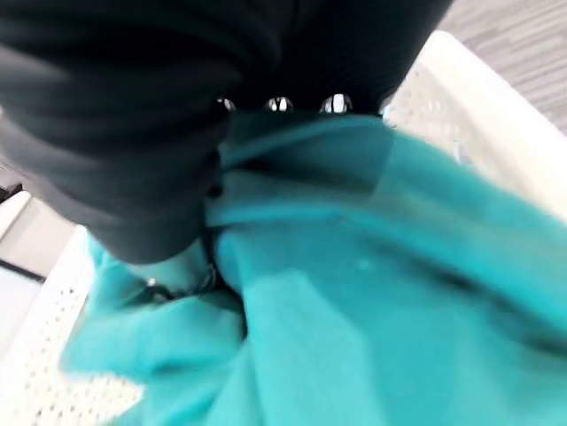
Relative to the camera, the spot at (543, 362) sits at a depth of 8.3 cm.
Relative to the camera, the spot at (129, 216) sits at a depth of 7.1 cm.
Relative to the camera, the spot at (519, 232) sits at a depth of 9.6 cm.
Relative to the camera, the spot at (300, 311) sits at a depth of 8.5 cm.
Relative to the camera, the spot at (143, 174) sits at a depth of 6.1 cm.
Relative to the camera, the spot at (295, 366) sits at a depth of 7.8 cm.
